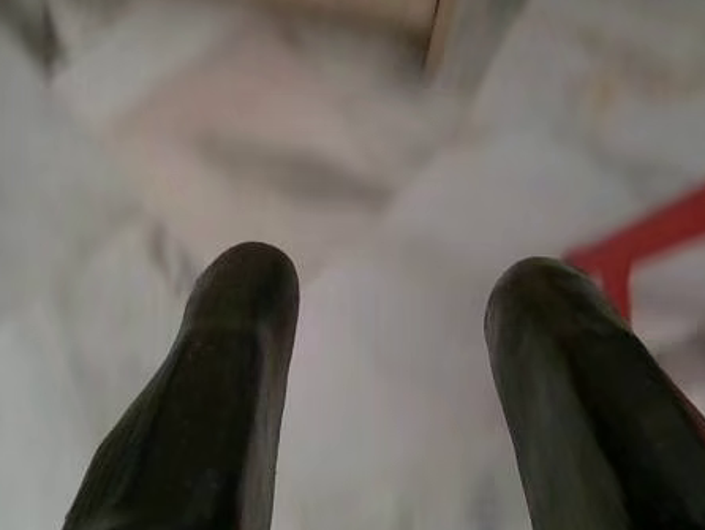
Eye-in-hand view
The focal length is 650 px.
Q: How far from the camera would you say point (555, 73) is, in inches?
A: 33.5 in, roughly.
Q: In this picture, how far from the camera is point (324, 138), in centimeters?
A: Point (324, 138) sits about 81.9 cm away.
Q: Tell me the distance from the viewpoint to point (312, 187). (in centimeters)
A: Looks like 79.8 cm.
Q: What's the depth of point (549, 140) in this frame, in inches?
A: Point (549, 140) sits about 32.5 in away.
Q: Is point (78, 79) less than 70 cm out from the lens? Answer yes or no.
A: no
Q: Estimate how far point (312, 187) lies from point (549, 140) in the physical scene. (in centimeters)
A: 31.0 cm
